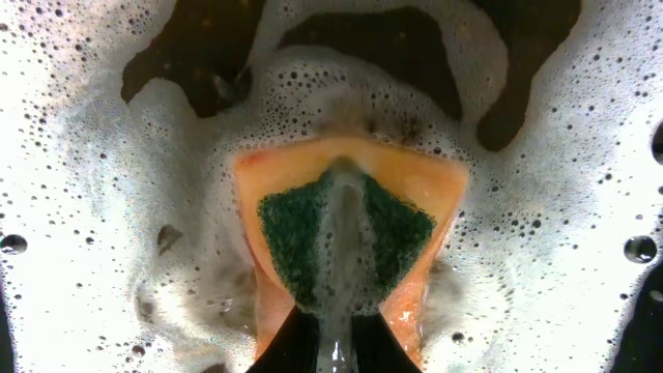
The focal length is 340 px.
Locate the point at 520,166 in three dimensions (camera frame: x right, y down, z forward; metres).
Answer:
(0.050, -0.006, 0.090)

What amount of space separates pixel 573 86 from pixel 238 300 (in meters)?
0.11

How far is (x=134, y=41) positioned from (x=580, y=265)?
13.2 cm

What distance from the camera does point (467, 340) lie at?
103 mm

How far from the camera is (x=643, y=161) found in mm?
88

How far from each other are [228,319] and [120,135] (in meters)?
0.06

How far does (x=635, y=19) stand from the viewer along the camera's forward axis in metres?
0.08

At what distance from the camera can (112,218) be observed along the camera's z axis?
0.288 ft

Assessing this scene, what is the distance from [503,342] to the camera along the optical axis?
104mm

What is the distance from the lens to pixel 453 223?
0.307 feet

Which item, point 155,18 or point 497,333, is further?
point 497,333

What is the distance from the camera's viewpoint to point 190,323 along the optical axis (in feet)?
0.32

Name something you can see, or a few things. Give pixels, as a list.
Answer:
- sponge (425, 192)

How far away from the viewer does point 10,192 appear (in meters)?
0.09

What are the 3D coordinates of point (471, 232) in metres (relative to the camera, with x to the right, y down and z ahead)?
(0.039, 0.013, 0.094)

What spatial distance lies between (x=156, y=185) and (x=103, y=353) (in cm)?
5.7

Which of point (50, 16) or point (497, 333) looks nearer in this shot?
point (50, 16)

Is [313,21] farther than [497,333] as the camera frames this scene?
No
